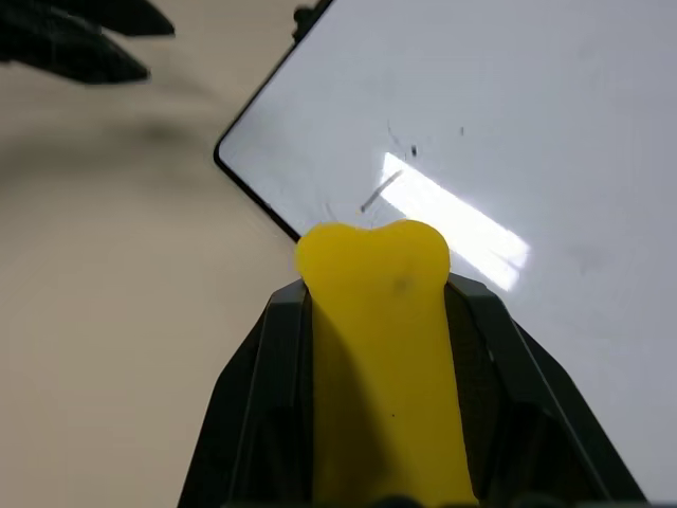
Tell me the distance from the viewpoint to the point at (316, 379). 3.3 inches
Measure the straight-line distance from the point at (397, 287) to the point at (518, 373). 1.3 inches
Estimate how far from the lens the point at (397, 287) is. 3.5 inches
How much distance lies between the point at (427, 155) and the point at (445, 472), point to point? 5.6 inches
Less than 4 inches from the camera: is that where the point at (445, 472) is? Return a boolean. true
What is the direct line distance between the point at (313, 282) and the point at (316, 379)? 0.8 inches
